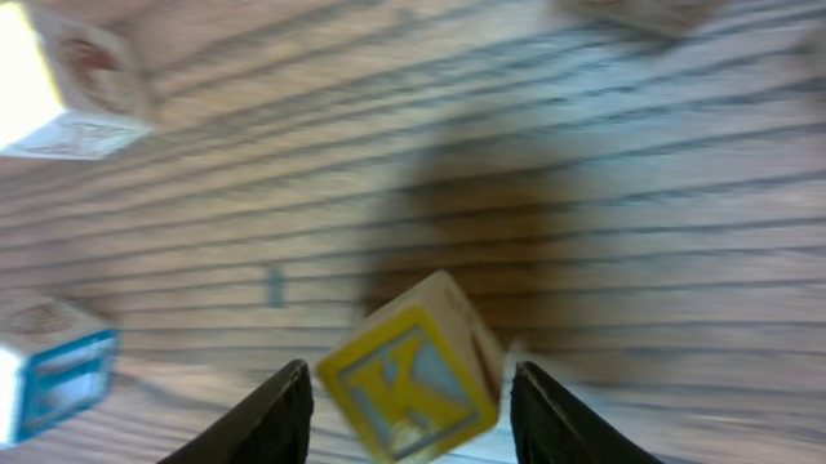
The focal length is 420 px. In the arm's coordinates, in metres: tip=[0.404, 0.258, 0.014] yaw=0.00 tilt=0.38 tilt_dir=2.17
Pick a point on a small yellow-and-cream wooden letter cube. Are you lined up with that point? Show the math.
Small yellow-and-cream wooden letter cube: at (411, 374)
Going straight down, the gripper lands at: (408, 383)
Error right in the image ≈ 0.002 m
Error up in the image ≈ 0.005 m
Image right, in the arm's axes = (cos(yaw), sin(yaw)) = (cos(0.00), sin(0.00)) = (1.000, 0.000)
Image up, in the arm's axes = (-sin(yaw), cos(yaw)) = (0.000, 1.000)
Move = error right × image right + error up × image up = 0.002 × (1.000, 0.000) + 0.005 × (0.000, 1.000) = (0.002, 0.005) m
Goal = tip + move = (0.404, 0.258) + (0.002, 0.005) = (0.406, 0.263) m
Distance to move = √(0.002² + 0.005²) = 0.005 m
Lined up (within 0.02 m)? 0.005 < 0.02, so yes
